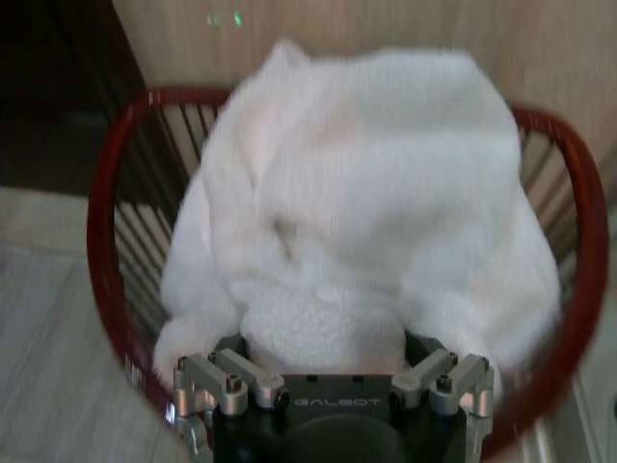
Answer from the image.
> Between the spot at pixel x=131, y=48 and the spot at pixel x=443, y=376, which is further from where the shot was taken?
the spot at pixel x=131, y=48
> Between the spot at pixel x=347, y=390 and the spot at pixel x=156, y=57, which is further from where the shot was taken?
the spot at pixel x=156, y=57
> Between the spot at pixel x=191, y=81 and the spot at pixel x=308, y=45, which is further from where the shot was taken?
the spot at pixel x=191, y=81
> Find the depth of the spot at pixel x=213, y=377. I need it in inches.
~4.9 inches
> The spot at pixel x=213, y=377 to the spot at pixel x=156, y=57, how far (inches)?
~11.7 inches
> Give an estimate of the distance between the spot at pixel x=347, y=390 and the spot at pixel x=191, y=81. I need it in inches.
~12.1 inches
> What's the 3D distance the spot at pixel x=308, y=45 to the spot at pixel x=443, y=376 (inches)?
~9.7 inches
